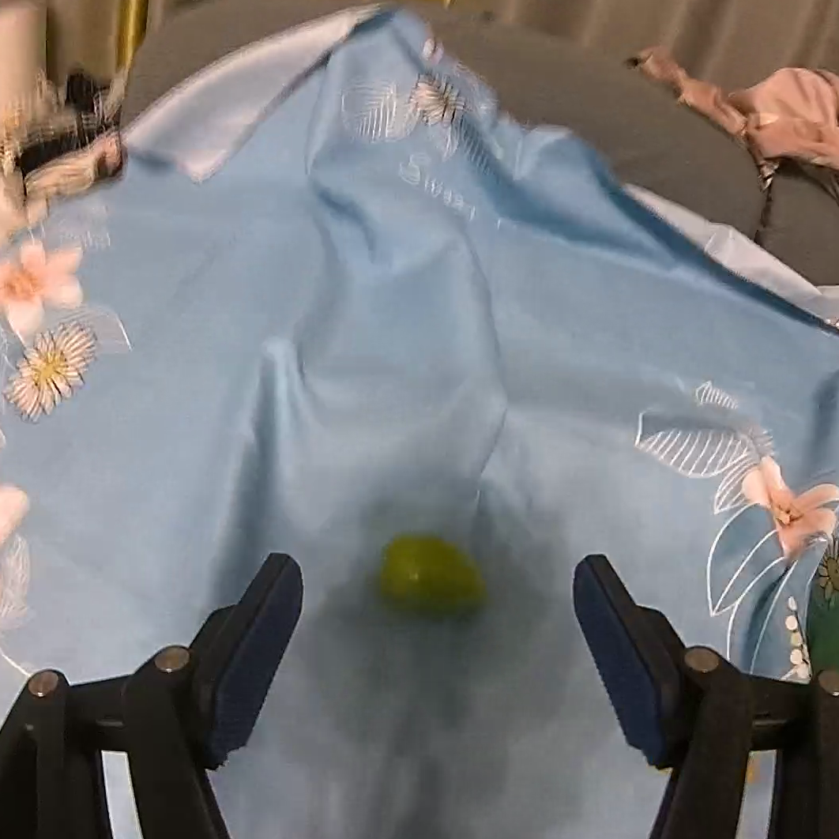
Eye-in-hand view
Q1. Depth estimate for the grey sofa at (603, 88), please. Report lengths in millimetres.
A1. 390 mm

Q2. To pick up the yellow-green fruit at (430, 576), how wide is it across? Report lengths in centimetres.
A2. 4.4 cm

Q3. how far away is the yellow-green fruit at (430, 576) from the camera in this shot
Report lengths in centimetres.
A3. 18.0 cm

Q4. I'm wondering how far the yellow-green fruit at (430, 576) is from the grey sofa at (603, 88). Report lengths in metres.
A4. 0.499 m

